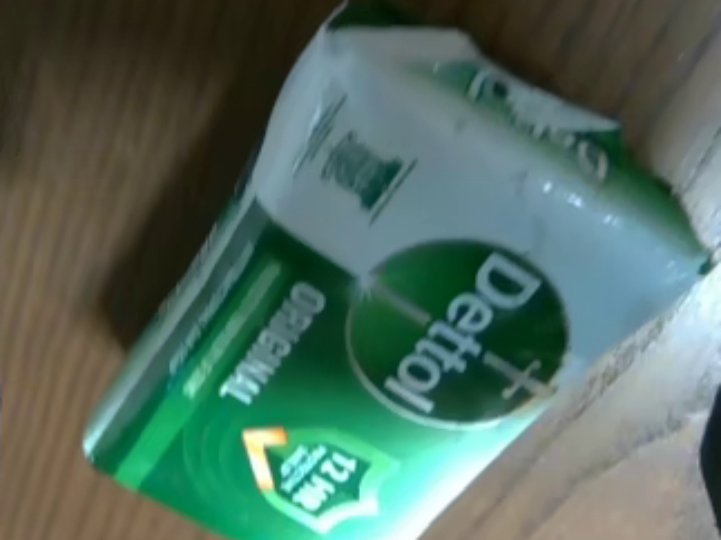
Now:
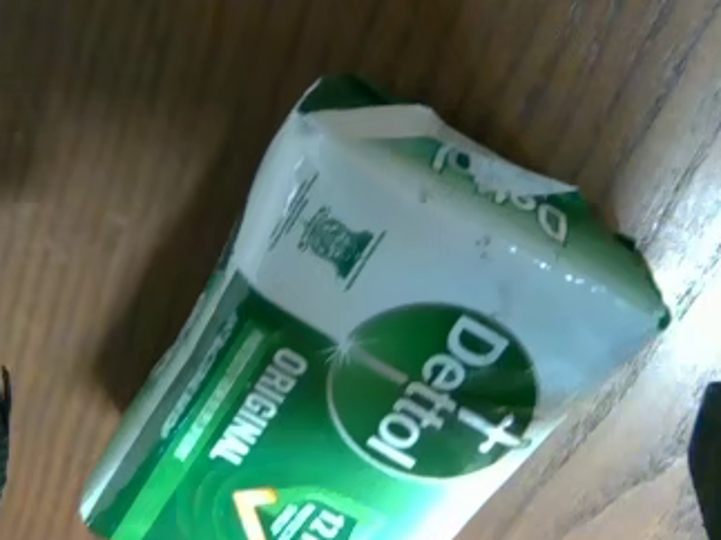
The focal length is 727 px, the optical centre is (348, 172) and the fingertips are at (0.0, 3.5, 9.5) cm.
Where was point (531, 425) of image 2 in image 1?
[558, 371]
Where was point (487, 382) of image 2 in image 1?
[515, 325]
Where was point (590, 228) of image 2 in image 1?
[629, 168]
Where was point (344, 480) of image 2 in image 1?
[359, 423]
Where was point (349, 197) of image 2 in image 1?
[379, 122]
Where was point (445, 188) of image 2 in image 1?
[481, 117]
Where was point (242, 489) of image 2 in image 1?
[251, 429]
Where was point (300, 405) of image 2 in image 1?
[316, 344]
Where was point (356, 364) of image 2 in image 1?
[377, 302]
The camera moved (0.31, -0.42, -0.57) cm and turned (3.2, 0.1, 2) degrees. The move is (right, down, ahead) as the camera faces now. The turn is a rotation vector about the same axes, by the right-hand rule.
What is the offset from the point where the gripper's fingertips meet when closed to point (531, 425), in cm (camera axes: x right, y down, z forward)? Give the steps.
Same point in image 1: (558, 371)
Lens distortion: small
Corrected for the turn = (558, 371) rotated by (-3.2, -0.1, -2) degrees = (568, 408)
Shift in x = 568 - 531 = 37 px
Pixels from centre = 568 - 348 = 220 px
Depth = (focal length * move right - pixels from centre * move ahead) / shift = (727 * 0.31 - 220 * (-0.57)) / 37 = (225.37 - (-125.4)) / 37 = 350.77 / 37 = 9.5 cm
Right of the camera = (x - centre x) * depth / focal length = (531 - 348) * 9.5 / 727 = 2.4 cm
Down from the camera = (y - centre y) * depth / focal length = (425 - 172) * 9.5 / 727 = 3.3 cm
Offset = (right, down, depth) - fingertips = (2.4, 3.3, 9.5) - (0.0, 3.5, 9.5) = (2.4, -0.2, 0.0) cm
Between the fingers? maybe
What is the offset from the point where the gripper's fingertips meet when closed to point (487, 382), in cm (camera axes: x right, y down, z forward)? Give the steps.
Same point in image 1: (515, 325)
Lens distortion: small
Corrected for the turn = (515, 325) rotated by (-3.2, -0.1, -2) degrees = (522, 362)
Shift in x = 522 - 487 = 35 px
Pixels from centre = 522 - 348 = 174 px
Depth = (focal length * move right - pixels from centre * move ahead) / shift = (727 * 0.31 - 174 * (-0.57)) / 35 = (225.37 - (-99.18)) / 35 = 324.55 / 35 = 9.3 cm
Right of the camera = (x - centre x) * depth / focal length = (487 - 348) * 9.3 / 727 = 1.8 cm
Down from the camera = (y - centre y) * depth / focal length = (382 - 172) * 9.3 / 727 = 2.7 cm
Offset = (right, down, depth) - fingertips = (1.8, 2.7, 9.3) - (0.0, 3.5, 9.5) = (1.8, -0.8, -0.2) cm
Between the fingers? yes
